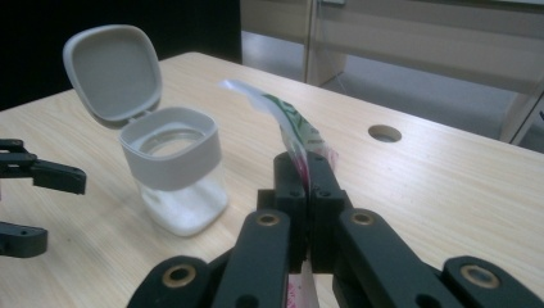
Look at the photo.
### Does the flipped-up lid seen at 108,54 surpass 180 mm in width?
no

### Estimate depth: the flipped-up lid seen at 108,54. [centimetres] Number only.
23

